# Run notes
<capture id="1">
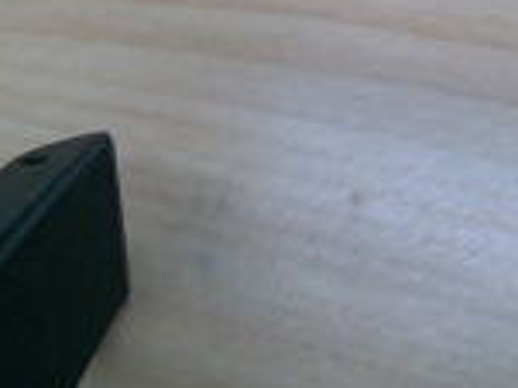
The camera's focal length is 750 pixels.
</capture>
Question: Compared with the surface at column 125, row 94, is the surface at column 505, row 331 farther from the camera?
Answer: No.

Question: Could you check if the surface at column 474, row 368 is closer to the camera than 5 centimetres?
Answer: No.

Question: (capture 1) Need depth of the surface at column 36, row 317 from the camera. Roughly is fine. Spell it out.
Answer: Eight centimetres.

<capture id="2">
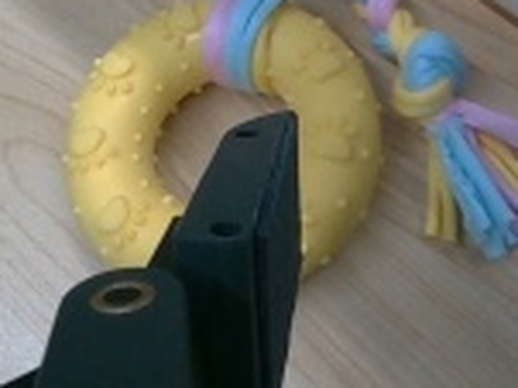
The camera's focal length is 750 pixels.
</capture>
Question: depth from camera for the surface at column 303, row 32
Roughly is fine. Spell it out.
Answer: Sixteen centimetres.

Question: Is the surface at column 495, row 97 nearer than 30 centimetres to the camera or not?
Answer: Yes.

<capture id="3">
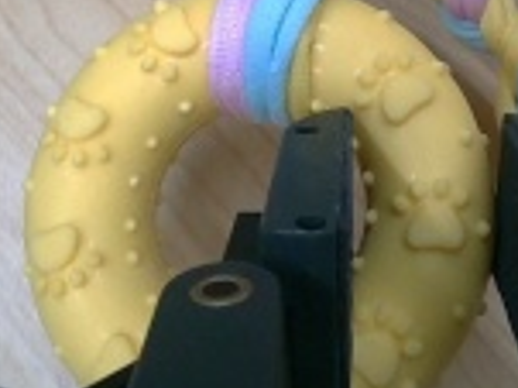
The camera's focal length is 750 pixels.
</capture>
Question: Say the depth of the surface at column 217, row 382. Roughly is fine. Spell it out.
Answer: Six centimetres.

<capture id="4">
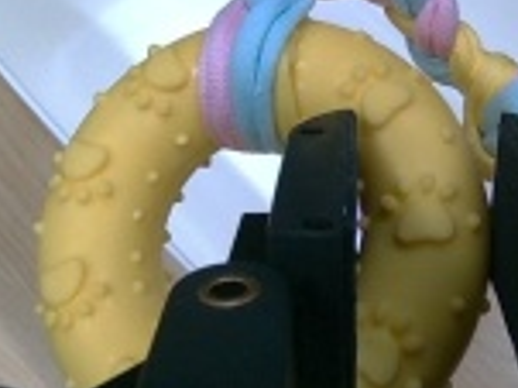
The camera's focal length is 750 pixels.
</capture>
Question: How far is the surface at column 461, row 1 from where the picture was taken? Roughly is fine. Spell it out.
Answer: Thirty-four centimetres.

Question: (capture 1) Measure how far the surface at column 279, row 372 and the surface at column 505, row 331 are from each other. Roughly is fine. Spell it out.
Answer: Three centimetres.

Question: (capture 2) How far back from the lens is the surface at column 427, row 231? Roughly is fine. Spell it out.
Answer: Sixteen centimetres.

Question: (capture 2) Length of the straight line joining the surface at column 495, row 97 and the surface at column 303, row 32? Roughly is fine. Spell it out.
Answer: Five centimetres.

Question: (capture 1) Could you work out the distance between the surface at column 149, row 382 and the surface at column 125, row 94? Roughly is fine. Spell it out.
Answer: Four centimetres.

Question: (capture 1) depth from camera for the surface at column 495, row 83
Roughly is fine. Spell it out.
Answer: Eleven centimetres.

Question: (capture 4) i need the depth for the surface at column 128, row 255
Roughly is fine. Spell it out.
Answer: Eleven centimetres.

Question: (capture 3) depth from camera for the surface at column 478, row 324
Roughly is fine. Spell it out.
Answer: Twelve centimetres.

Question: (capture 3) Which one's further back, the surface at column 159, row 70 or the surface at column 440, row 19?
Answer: The surface at column 440, row 19.

